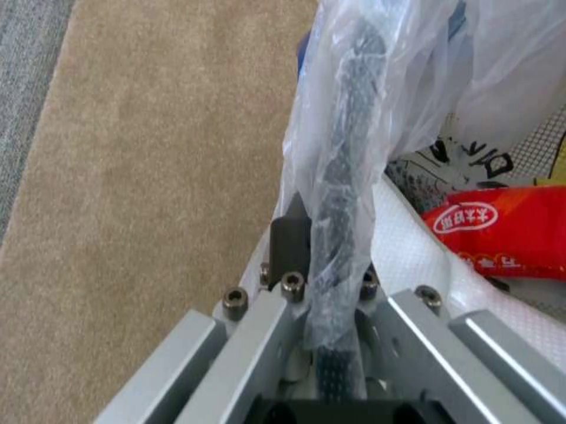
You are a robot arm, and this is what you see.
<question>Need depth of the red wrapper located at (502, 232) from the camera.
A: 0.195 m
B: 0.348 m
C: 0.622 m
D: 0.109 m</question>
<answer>A</answer>
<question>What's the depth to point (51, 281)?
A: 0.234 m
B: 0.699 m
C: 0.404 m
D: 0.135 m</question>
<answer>C</answer>
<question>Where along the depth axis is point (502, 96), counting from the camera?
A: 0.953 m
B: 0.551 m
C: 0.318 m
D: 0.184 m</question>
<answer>D</answer>
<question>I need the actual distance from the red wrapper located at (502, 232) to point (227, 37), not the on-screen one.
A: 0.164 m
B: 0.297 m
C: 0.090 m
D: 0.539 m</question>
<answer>D</answer>
